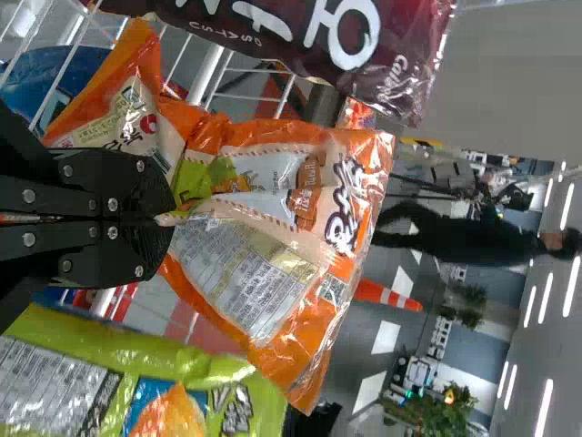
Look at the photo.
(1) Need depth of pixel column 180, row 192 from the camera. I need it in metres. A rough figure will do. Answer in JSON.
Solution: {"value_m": 0.20}
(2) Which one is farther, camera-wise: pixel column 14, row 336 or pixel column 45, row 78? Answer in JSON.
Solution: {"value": "pixel column 45, row 78"}
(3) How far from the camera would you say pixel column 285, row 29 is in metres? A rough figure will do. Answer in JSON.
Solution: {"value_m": 0.23}
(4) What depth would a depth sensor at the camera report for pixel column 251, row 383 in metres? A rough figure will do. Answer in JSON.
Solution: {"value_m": 0.24}
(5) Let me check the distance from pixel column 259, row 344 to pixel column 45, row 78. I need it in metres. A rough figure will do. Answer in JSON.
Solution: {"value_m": 0.28}
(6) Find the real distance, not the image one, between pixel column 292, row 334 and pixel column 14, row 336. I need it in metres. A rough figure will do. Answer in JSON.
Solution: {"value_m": 0.15}
